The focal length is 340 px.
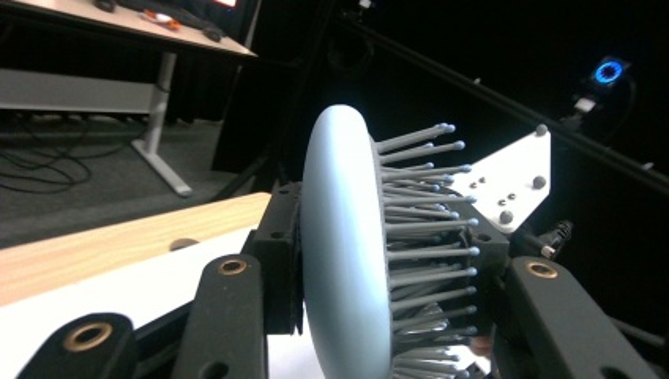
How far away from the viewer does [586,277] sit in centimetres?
112.1

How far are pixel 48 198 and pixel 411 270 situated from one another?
1.659m

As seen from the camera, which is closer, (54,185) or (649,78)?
(649,78)

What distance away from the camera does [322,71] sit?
1.508m

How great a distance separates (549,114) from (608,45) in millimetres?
239

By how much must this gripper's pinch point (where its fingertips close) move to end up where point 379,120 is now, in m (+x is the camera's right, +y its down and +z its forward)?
(0.172, -0.287, 1.279)

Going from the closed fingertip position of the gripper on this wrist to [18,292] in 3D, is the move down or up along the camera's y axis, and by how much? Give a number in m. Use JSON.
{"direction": "down", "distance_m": 0.099}

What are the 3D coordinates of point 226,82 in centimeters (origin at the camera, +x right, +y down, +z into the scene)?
(-73.4, -72.4, 231.7)

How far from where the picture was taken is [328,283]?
2.70 inches

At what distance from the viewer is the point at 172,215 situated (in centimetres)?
54.7

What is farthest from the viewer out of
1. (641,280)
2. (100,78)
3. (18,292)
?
(100,78)

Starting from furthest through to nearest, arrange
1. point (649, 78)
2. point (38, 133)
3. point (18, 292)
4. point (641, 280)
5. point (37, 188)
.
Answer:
point (38, 133) → point (37, 188) → point (641, 280) → point (649, 78) → point (18, 292)

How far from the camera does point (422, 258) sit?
82 millimetres

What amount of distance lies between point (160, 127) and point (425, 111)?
1294mm

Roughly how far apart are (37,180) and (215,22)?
106.6 cm

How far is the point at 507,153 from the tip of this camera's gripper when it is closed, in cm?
14.7

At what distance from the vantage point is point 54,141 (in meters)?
1.587

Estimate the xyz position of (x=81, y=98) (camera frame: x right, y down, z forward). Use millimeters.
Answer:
(-1073, -385, 1437)

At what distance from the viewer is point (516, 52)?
1139mm

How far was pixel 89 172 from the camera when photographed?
59.63 inches

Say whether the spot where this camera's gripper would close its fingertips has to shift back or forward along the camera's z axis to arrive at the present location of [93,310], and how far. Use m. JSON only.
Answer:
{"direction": "forward", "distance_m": 0.240}

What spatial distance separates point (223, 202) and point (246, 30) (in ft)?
5.165

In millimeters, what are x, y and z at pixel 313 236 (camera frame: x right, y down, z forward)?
(-5, 10, 72)

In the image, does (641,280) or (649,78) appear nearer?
(649,78)

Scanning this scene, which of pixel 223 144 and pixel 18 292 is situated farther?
pixel 223 144

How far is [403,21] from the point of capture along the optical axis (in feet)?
4.338

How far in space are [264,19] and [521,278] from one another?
5.283 feet
